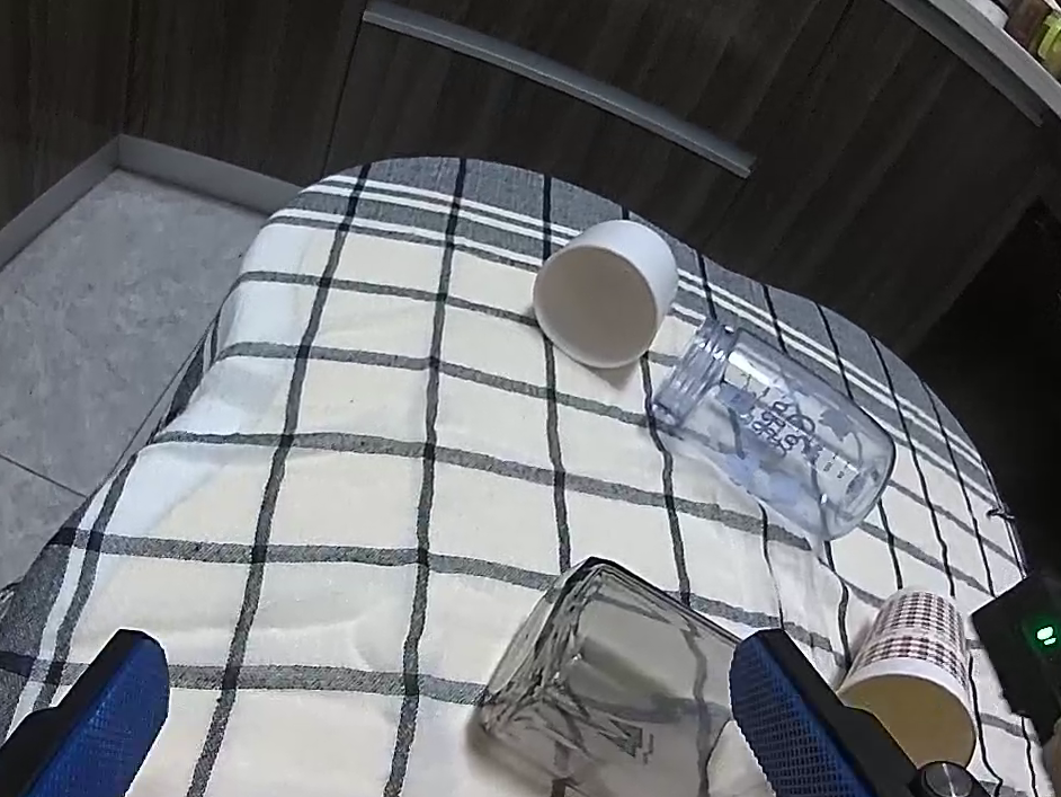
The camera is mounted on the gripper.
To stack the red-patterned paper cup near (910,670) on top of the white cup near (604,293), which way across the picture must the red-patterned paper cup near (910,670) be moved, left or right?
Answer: left
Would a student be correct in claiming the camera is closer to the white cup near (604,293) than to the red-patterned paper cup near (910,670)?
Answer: no
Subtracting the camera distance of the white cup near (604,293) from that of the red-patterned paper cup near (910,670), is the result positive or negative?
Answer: negative
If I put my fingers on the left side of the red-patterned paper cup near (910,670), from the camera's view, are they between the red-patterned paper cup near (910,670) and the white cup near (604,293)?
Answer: yes
